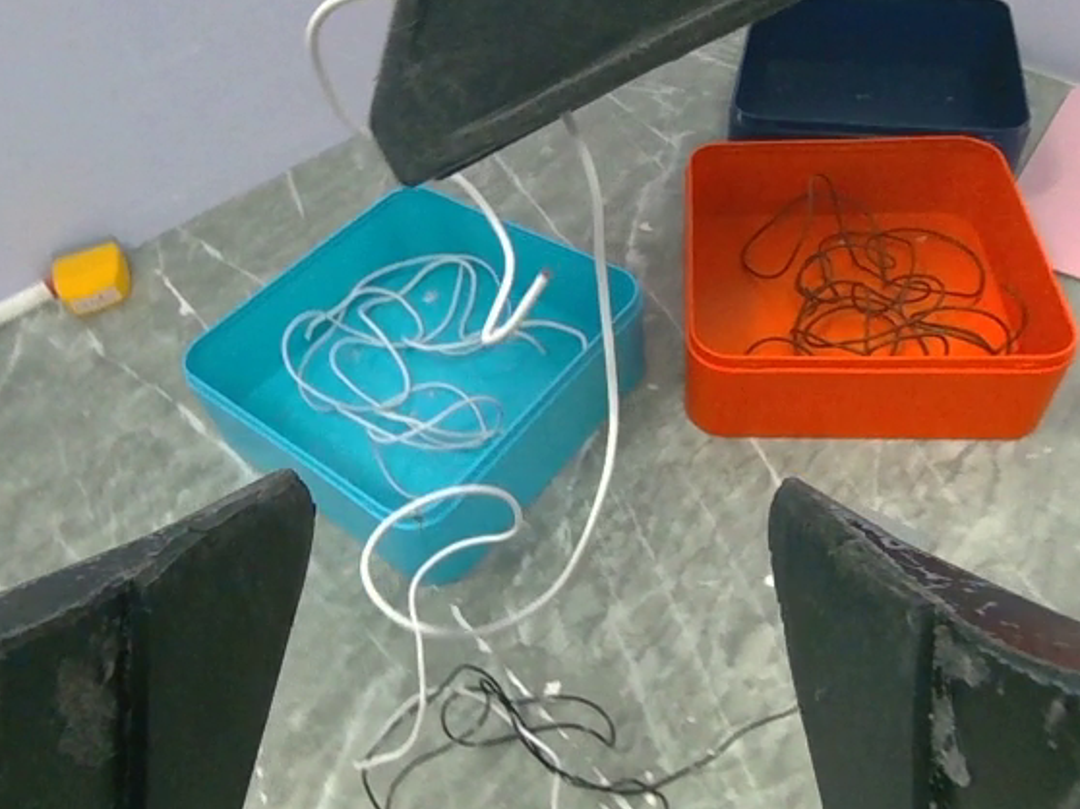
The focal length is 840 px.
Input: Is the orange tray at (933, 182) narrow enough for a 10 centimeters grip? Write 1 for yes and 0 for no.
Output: 0
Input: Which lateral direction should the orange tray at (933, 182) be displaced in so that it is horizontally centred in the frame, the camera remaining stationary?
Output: left
